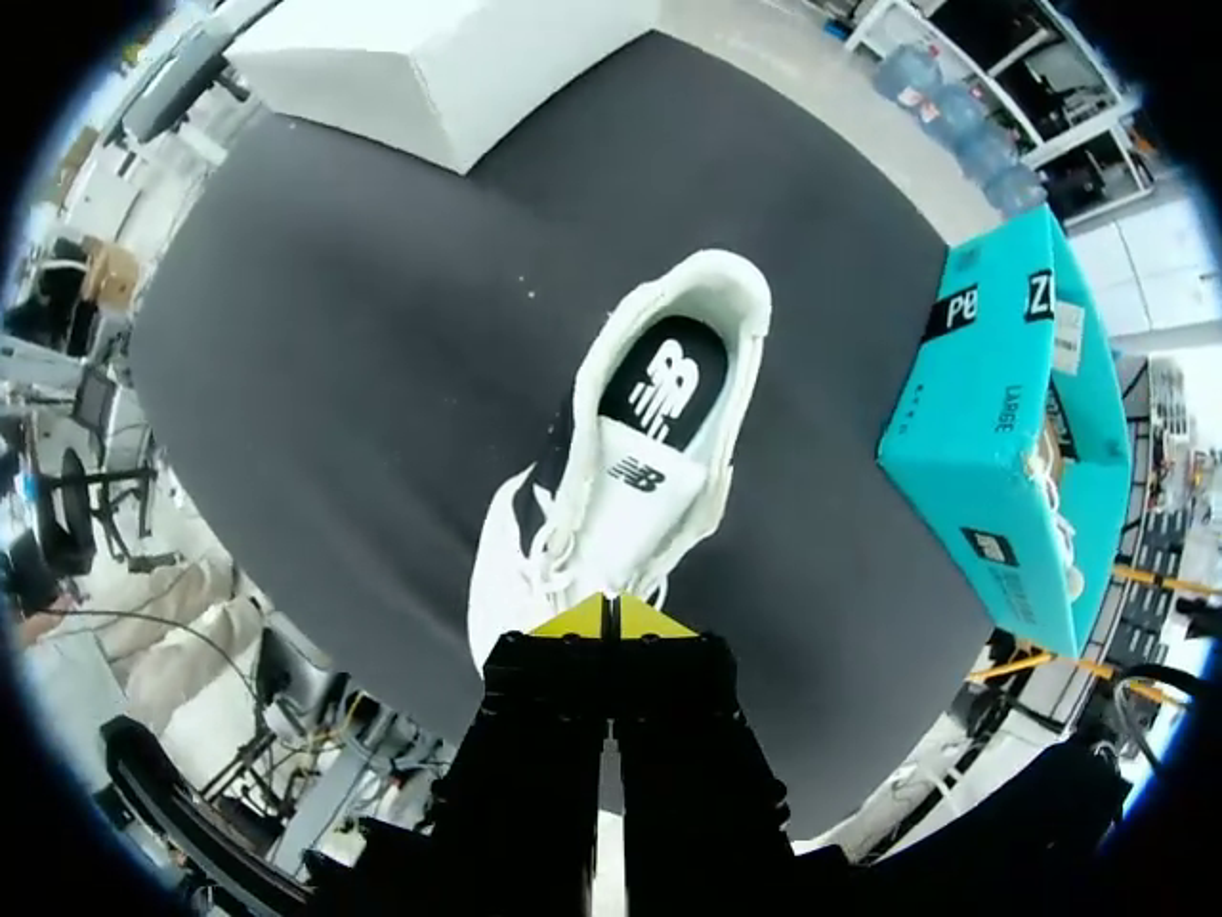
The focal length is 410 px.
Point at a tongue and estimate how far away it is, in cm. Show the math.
Position in the image: (646, 482)
Edges: (589, 506), (679, 523)
Size in pixels = √((679 − 589)² + (523 − 506)²) = 92 px
Actual size ≈ 4.0 cm
Depth = focal length × actual size / size in pixels = 410 × 4.0 / 92 = 17.8 cm
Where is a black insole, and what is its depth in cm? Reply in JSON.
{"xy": [663, 390], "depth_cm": 23.0}
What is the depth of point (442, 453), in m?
0.260
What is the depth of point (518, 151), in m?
0.257
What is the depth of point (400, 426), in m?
0.257
